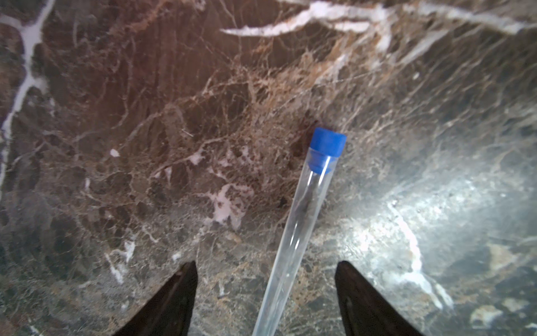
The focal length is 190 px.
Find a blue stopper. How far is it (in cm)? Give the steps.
Pixel: (327, 144)
Edges: (318, 173), (331, 131)
Span in the image = √((331 − 318)² + (173 − 131)²) = 44 px
Actual span ≈ 2.2 cm
Distance = focal length × actual span ÷ span in the image = 190 × 2.2 ÷ 44 = 9.5 cm
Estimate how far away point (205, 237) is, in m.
0.131
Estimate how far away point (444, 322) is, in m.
0.111
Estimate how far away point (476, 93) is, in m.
0.085
